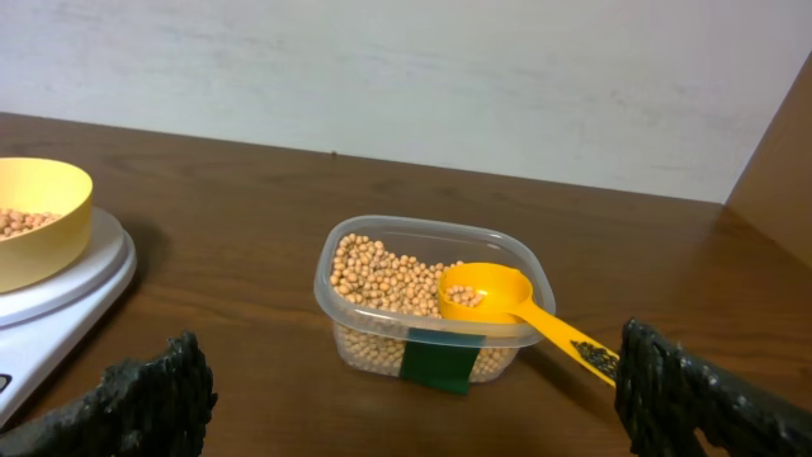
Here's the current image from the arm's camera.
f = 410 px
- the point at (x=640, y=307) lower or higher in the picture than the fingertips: higher
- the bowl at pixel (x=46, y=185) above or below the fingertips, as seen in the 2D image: above
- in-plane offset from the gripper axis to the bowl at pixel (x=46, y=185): left: 27 cm, down: 3 cm
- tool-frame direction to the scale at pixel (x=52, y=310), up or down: down
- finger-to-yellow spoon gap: 22 cm
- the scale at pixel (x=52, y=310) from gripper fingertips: 28 cm
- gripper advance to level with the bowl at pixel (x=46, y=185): 22 cm
